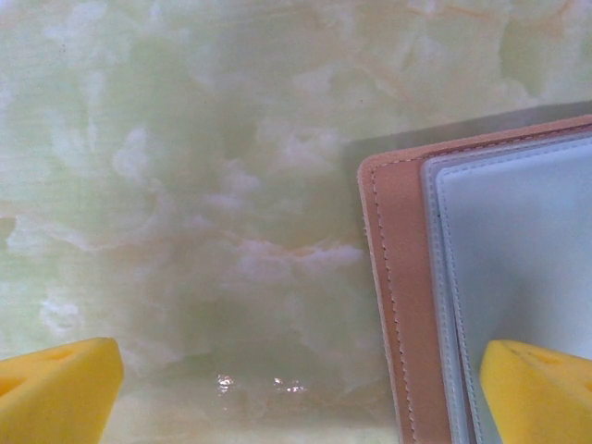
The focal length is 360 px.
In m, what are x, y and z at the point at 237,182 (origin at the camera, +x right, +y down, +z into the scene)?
(-0.017, -0.011, 0.103)

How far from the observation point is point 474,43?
97 mm

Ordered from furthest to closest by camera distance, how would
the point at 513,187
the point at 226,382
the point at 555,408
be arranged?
the point at 226,382 > the point at 513,187 > the point at 555,408

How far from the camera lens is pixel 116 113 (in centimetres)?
10.4

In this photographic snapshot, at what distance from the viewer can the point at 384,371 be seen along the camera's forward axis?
4.10 inches

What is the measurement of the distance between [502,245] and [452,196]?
1.8 centimetres

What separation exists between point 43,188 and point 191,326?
2.35 inches

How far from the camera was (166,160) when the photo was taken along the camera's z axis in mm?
104

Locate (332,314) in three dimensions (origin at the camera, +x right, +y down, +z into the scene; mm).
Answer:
(10, 27, 104)

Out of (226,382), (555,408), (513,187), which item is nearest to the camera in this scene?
(555,408)

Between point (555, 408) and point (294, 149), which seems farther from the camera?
point (294, 149)

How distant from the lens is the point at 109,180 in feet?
0.345

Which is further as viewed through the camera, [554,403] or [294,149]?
[294,149]

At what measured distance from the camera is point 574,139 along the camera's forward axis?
0.280 feet

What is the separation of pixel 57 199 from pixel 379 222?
93 mm

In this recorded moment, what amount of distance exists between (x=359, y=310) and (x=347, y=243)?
0.064ft

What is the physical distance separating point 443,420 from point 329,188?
0.074m

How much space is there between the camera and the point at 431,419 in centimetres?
10.3

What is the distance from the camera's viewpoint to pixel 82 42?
10.3 centimetres

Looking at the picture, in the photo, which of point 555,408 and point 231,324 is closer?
point 555,408

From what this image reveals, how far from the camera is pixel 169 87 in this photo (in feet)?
0.336

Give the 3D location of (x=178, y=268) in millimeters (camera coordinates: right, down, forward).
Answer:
(-34, 14, 106)

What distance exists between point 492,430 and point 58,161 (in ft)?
0.469
